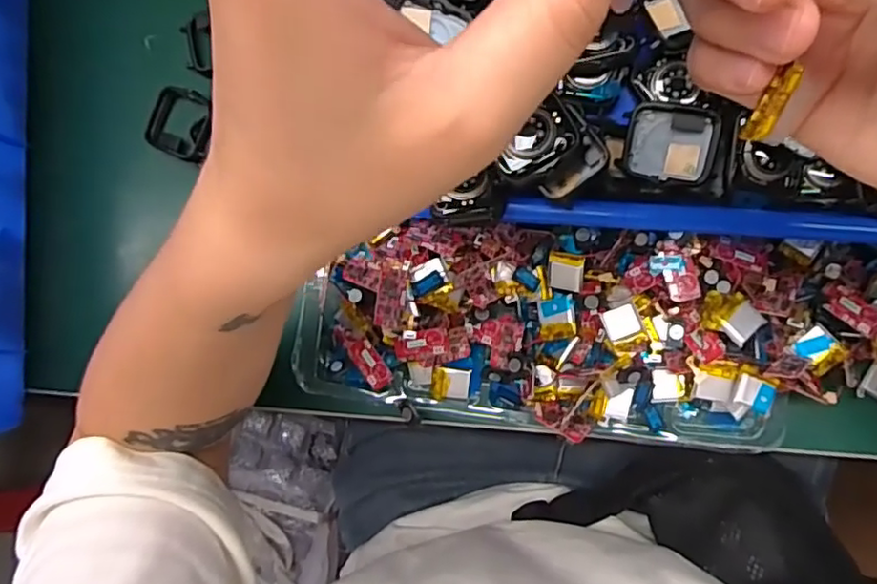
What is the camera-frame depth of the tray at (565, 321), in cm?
31.6
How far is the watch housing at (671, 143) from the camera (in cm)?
29.6
